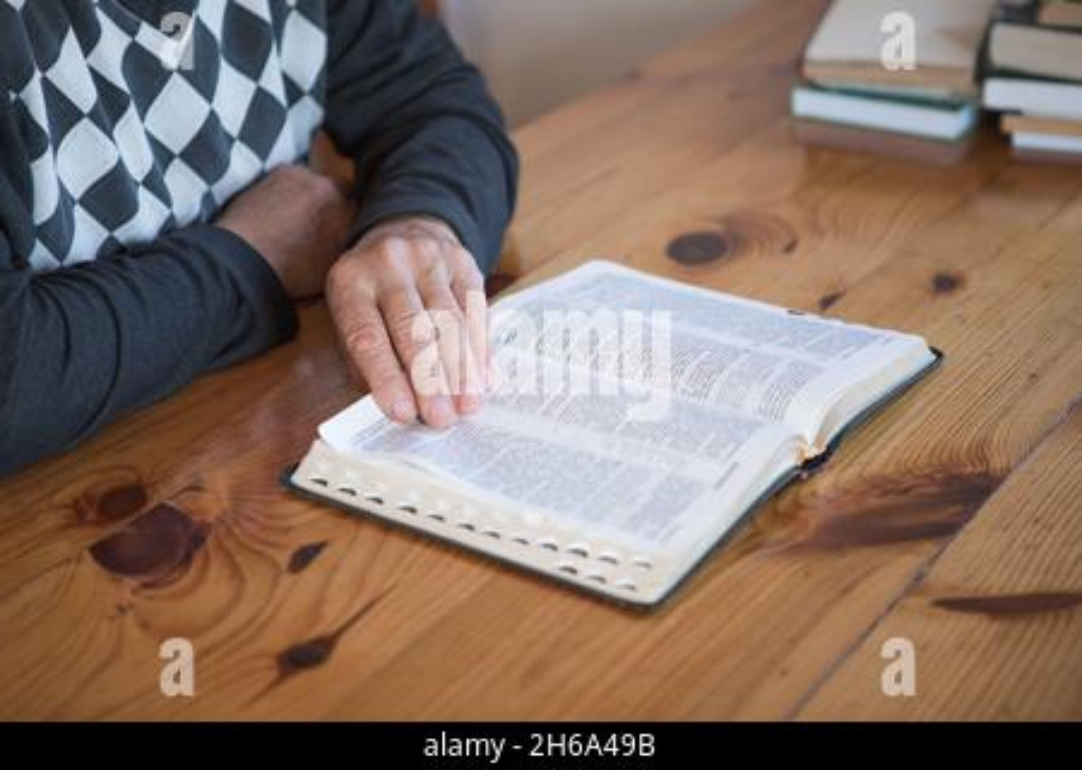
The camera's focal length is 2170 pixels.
The old hardcover book at (619, 431) appears at a camera distance of 4 ft.
From where the picture was taken, pixel (1039, 200) is about 5 ft away.
For pixel (854, 15) versus pixel (287, 374), closer to the camera is pixel (287, 374).
In the real scene, pixel (854, 15) and the old hardcover book at (619, 431) are separated by 2 ft, point to point.
In the real scene, pixel (765, 441) and pixel (287, 374) are separated by 1 ft, point to point.
Pixel (765, 441) appears at a camera distance of 4 ft.
